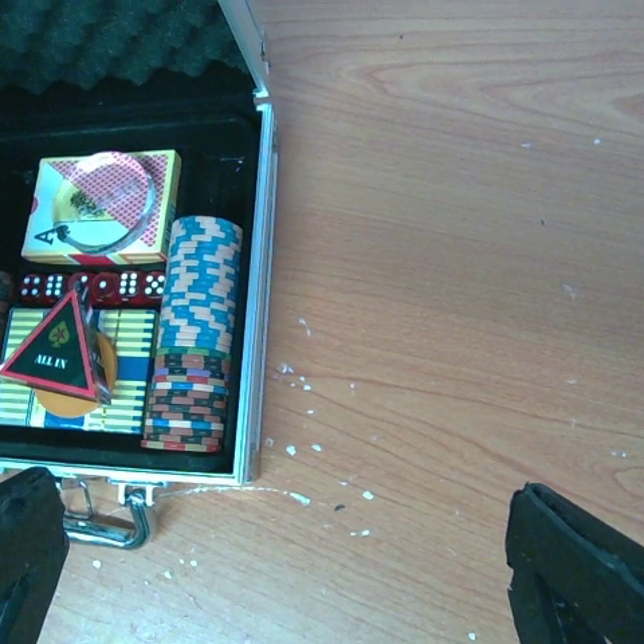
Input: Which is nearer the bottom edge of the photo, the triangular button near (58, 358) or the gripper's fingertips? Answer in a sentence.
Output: The gripper's fingertips are closer to the bottom edge than the triangular button near (58, 358).
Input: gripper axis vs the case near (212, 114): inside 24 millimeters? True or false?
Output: False
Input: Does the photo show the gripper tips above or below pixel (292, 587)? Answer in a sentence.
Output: In the photo, the gripper tips are above pixel (292, 587).
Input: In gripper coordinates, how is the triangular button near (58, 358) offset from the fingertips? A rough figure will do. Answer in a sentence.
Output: In the end effector's own frame, reaching the triangular button near (58, 358) takes a move of 119 millimeters to the left, 69 millimeters down and 157 millimeters forward.
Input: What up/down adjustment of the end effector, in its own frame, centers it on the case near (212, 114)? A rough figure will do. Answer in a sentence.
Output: For the arm to point straight at the case near (212, 114), its up/down shift in the tool frame is 39 millimeters up.
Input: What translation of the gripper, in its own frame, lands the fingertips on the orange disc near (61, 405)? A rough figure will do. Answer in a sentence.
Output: In the gripper's frame, the offset from the fingertips to the orange disc near (61, 405) is 119 millimeters to the left, 93 millimeters down and 149 millimeters forward.
